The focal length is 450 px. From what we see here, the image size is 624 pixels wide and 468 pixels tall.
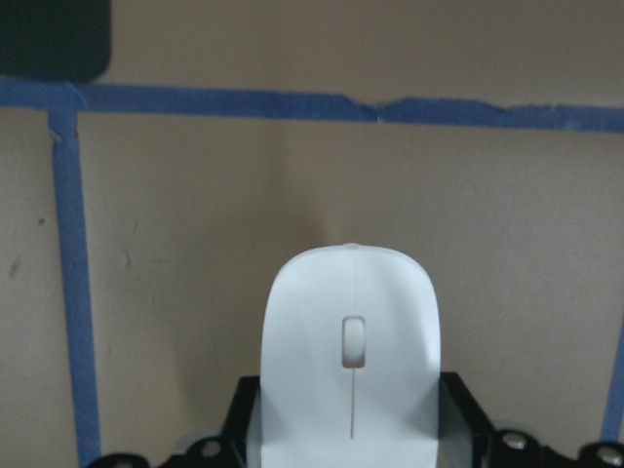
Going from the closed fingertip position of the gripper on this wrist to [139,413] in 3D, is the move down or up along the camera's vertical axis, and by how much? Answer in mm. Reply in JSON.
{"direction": "down", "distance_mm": 19}

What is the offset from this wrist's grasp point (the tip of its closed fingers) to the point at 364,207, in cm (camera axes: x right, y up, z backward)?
(0.8, 6.8, -2.3)

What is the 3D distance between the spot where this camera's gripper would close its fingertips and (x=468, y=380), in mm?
73

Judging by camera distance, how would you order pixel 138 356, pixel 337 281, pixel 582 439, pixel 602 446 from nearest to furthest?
1. pixel 602 446
2. pixel 337 281
3. pixel 138 356
4. pixel 582 439

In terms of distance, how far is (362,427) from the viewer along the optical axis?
0.145m

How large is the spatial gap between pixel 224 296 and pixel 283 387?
0.180ft

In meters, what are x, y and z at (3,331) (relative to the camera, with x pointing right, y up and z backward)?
(-0.124, -0.039, -0.180)

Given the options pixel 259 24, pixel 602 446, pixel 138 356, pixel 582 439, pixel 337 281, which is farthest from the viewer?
pixel 582 439

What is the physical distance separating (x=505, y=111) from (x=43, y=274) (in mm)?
193

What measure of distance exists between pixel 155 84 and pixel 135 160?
2.9cm

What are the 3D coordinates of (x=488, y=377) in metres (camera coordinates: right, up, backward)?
(0.079, -0.065, -0.204)

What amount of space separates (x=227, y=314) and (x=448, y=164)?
0.109 meters

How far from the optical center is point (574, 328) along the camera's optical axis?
20.3cm

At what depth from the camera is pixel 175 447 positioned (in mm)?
193

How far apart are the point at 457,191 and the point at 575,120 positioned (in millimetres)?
55

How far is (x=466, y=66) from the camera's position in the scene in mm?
175

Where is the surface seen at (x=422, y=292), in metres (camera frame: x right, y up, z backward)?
(0.035, -0.019, -0.147)

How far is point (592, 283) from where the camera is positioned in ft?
0.653

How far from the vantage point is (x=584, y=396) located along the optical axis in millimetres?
211

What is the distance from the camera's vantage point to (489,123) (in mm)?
180

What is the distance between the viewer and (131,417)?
0.193 meters

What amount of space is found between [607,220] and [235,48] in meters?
0.169

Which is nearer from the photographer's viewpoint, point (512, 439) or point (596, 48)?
point (512, 439)

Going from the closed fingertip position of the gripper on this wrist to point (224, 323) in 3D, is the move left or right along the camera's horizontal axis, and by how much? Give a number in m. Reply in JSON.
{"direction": "left", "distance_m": 0.049}

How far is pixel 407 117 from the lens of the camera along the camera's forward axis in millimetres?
177
